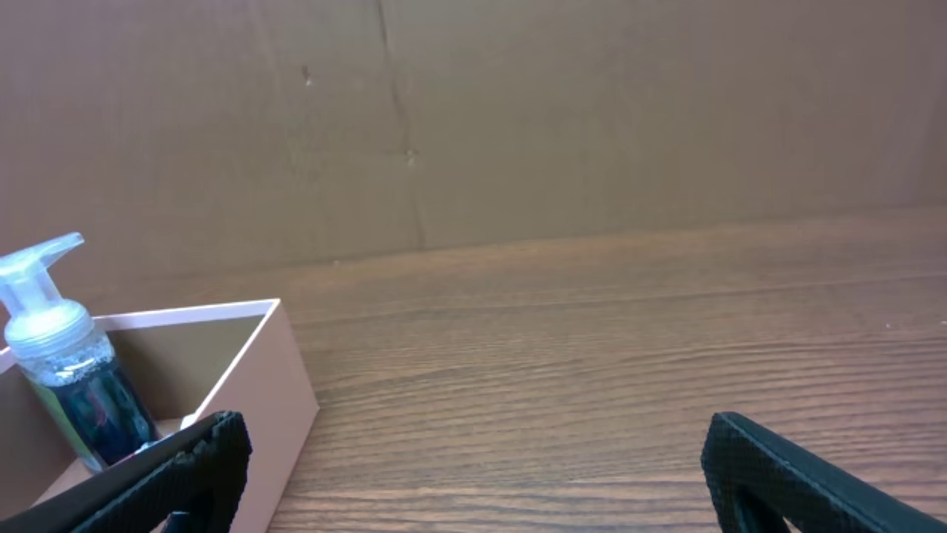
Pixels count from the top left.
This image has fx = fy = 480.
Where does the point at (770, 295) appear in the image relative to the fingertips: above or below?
Above.

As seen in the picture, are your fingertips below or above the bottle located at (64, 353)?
Below.

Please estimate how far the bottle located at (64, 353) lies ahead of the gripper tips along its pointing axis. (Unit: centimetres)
17.8 cm.

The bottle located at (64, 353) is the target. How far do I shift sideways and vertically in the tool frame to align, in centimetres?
25.9 cm to the left and 10.6 cm down.

